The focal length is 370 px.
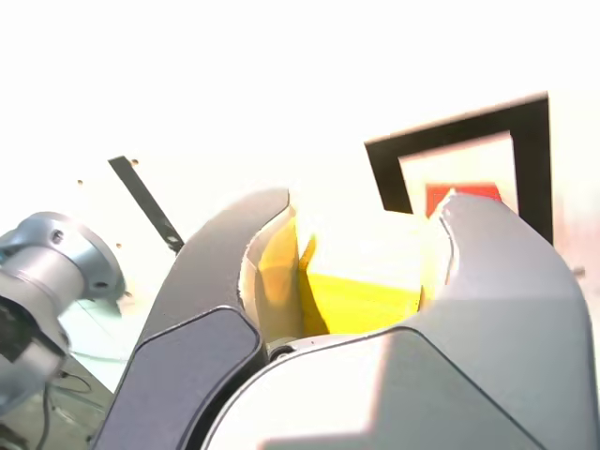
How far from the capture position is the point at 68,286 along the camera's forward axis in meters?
0.33

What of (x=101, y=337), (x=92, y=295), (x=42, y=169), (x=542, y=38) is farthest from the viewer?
(x=101, y=337)

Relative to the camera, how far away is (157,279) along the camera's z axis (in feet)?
1.16

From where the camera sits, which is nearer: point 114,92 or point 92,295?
point 114,92

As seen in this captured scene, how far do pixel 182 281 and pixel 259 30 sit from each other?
169 millimetres

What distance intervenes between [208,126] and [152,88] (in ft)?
0.14

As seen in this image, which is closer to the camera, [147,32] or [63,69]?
[147,32]

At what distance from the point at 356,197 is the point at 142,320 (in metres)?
0.29

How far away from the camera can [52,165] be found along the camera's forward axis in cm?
29.8

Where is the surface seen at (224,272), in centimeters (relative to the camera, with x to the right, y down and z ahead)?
(-1.6, 1.0, 8.2)

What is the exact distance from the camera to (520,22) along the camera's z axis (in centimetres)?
17.1

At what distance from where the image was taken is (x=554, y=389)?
0.05m

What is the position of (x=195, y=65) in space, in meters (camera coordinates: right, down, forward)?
(-0.062, -0.097, 0.221)

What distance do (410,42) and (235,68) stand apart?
0.10 metres

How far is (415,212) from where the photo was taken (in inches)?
9.57

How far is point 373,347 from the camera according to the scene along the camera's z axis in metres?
0.06

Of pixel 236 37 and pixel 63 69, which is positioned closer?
pixel 236 37

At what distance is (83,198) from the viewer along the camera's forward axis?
312 mm

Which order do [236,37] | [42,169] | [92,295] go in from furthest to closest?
[92,295] > [42,169] > [236,37]

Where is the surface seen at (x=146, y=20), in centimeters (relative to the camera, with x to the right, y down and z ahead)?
(-8.8, -12.0, 21.2)

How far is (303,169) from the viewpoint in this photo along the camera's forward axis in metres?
0.24

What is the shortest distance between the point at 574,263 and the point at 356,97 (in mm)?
179

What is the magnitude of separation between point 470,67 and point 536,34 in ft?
0.10
